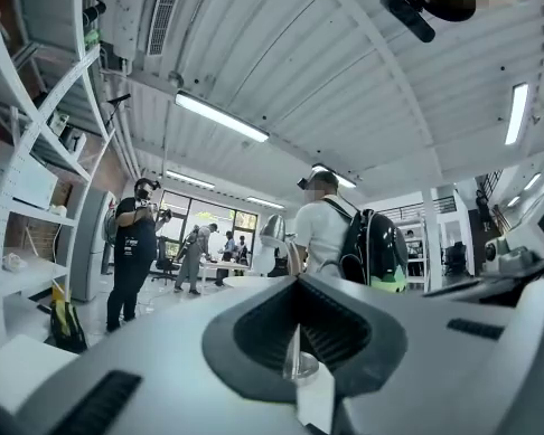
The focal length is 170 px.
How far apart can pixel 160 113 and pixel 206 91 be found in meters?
1.06

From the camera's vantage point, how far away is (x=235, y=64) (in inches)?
55.57

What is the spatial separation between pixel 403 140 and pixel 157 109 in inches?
160.71

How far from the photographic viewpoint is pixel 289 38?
1.06 meters

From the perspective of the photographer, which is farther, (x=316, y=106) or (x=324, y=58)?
(x=316, y=106)

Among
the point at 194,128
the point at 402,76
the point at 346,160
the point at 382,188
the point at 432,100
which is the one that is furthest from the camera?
the point at 382,188

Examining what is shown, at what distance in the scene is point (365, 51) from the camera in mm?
1007

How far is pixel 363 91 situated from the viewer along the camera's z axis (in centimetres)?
146.6

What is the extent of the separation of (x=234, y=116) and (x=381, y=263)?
204.1 cm

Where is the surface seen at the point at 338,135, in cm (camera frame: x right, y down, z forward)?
(104.1, -129.2, 233.3)

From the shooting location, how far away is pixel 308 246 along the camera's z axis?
32.80 inches

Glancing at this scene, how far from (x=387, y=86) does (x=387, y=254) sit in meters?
1.99

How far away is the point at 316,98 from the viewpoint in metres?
1.74

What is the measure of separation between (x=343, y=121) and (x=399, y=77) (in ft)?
3.39

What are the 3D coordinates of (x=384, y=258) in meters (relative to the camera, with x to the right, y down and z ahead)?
(0.441, 0.180, 0.587)

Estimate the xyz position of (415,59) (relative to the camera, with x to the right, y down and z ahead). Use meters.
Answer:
(1.423, -1.580, 0.875)

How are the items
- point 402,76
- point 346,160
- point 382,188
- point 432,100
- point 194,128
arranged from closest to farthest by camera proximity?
point 402,76 < point 432,100 < point 194,128 < point 346,160 < point 382,188

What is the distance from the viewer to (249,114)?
217.6 centimetres

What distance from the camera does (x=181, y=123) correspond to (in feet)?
8.14

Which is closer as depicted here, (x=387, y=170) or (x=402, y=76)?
(x=402, y=76)

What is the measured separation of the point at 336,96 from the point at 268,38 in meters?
1.05

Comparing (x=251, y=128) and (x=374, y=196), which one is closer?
(x=251, y=128)

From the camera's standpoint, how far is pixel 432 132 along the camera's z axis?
1.73 m
